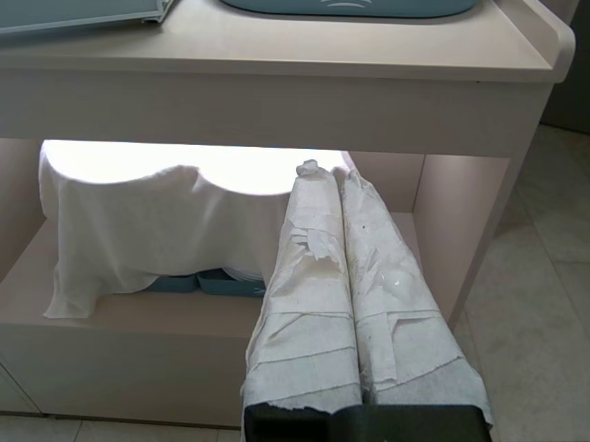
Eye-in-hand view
(1) Would the surface at (75, 436) be more than 2000 mm from the camera in this shot?
Solution: no
(2) What's the camera depth reading for the surface at (197, 309), in millimetres? Roughly is fine. Tell me briefly.
Solution: The camera depth at the surface at (197, 309) is 816 mm.
(3) What's the z-distance of the surface at (92, 399) from the camera, in millimetres? Roughly is fine. Answer in a sentence.
Solution: In this image, the depth of the surface at (92, 399) is roughly 975 mm.
(4) Estimate depth: the surface at (310, 2). [millimetres] Roughly is fine. Answer in a sentence.
Solution: From where the picture was taken, the surface at (310, 2) is about 517 mm away.
(5) For this image, is the camera closer to the surface at (532, 358) or not, when compared with the surface at (429, 242)?
Solution: no
(6) What's the distance from my viewpoint to the surface at (160, 359), in millimetres? Roughly is fine. Answer in a sentence.
Solution: Seen from the camera, the surface at (160, 359) lies at a depth of 844 mm.
(7) How far is the surface at (310, 2) to the surface at (92, 399), in millimetres? Roughly is fine. Answer in a sentence.
Solution: The direct distance between the surface at (310, 2) and the surface at (92, 399) works out to 909 mm.
(8) Please determine how far apart the surface at (75, 436) and the surface at (429, 242) are. [millimetres] Roughly is fine. Answer in a sentence.
Solution: Measured point to point, the surface at (75, 436) and the surface at (429, 242) are 904 mm apart.
